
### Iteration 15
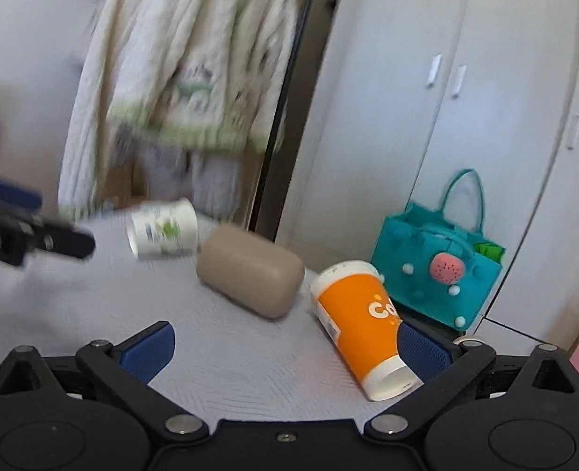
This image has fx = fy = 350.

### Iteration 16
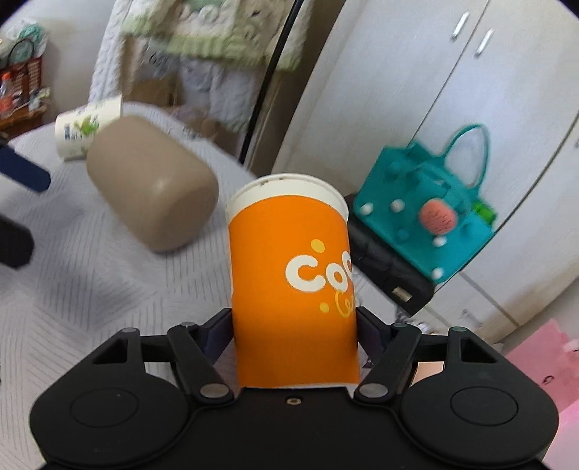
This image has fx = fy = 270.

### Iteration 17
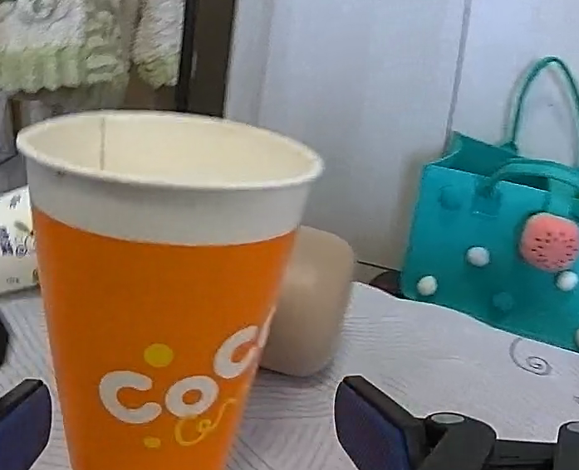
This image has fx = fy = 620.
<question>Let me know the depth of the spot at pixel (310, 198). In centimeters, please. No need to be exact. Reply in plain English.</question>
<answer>I'd estimate 98 cm.</answer>
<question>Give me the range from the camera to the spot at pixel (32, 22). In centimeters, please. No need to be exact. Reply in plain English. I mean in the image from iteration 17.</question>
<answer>It's roughly 67 cm from the lens.</answer>
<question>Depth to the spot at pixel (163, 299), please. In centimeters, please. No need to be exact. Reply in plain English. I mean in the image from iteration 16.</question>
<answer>About 17 cm.</answer>
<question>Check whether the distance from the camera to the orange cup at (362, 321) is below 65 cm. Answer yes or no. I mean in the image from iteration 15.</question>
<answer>Yes</answer>
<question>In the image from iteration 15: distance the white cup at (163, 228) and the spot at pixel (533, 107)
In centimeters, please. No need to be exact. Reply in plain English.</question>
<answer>Approximately 91 cm.</answer>
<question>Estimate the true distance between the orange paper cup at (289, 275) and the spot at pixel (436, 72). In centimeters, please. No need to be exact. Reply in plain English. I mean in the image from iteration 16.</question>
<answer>I'd say 70 cm.</answer>
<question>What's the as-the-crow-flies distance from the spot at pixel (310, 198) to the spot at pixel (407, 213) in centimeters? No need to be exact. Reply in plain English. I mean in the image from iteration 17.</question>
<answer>They're about 15 cm apart.</answer>
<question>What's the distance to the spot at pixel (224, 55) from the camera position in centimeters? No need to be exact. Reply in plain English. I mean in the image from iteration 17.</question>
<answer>I'd estimate 111 cm.</answer>
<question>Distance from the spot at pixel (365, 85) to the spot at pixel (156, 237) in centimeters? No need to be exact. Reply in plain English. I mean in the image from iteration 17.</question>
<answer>It comes to 81 cm.</answer>
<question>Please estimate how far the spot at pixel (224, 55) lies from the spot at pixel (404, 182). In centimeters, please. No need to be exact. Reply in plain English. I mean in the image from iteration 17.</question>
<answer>Close to 42 cm.</answer>
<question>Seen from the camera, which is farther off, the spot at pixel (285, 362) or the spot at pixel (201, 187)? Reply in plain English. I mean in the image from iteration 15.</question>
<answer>Farther: the spot at pixel (201, 187)</answer>
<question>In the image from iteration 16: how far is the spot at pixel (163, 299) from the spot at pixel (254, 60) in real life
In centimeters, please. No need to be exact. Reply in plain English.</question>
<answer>Close to 71 cm.</answer>
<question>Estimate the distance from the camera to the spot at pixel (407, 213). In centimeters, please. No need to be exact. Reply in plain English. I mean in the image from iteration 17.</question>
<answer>About 95 cm from the camera.</answer>
